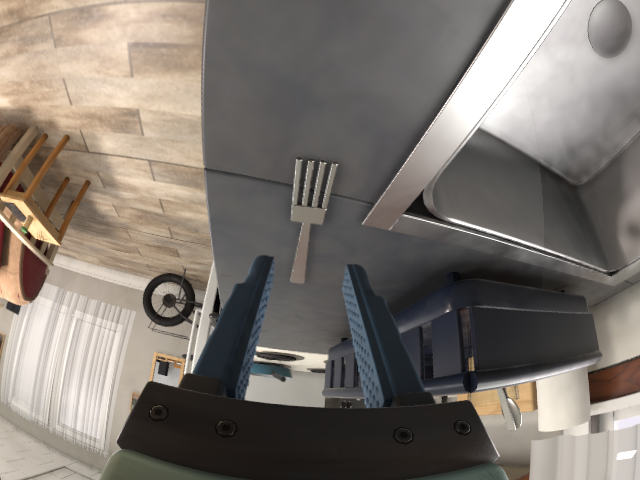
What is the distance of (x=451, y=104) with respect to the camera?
0.375 ft

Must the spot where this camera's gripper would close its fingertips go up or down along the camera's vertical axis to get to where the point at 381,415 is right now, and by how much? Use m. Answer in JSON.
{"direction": "down", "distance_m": 0.020}

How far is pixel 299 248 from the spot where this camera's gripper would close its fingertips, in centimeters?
7.7

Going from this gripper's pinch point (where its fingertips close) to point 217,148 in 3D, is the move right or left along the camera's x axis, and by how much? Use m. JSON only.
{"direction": "left", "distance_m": 0.053}

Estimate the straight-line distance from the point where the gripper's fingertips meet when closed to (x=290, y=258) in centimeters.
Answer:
10.1

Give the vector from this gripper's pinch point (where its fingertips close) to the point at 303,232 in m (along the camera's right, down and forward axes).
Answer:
(-0.006, -0.025, 0.053)

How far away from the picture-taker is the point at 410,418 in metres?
0.054

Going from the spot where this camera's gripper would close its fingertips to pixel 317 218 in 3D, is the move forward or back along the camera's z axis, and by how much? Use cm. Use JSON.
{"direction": "forward", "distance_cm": 3.6}

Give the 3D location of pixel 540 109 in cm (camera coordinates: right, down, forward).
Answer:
(27.3, -16.2, 25.3)

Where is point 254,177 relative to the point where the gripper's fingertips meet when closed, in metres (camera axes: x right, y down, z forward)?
(-0.035, -0.059, 0.009)

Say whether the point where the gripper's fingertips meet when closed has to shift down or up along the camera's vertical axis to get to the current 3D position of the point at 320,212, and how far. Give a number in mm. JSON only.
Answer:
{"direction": "up", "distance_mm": 38}

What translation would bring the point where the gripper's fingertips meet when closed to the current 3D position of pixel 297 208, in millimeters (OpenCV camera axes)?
(-9, -41, 27)

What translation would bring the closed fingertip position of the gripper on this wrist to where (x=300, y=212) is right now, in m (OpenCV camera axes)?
(-0.007, -0.039, 0.031)

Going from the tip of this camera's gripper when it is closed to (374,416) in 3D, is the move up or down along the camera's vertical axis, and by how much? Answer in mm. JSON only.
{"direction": "down", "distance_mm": 20}

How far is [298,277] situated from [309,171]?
6.07 inches

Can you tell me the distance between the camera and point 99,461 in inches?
68.54

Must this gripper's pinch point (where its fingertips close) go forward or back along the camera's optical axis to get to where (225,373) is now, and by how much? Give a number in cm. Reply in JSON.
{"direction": "back", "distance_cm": 9.4}

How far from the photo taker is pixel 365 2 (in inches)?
3.22
